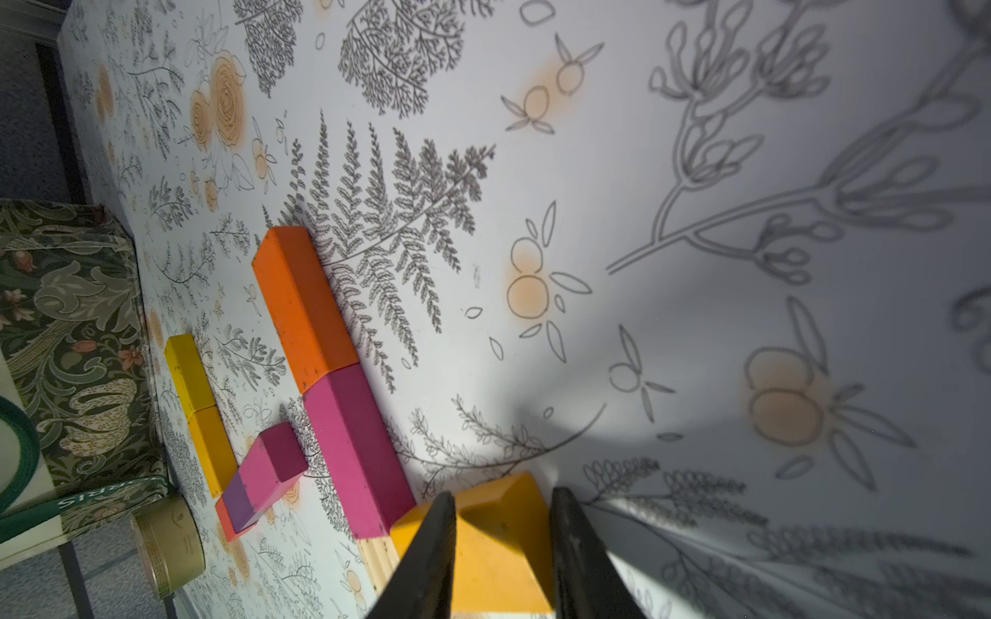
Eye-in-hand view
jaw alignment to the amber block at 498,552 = 1 millimetre left, 10 millimetres down
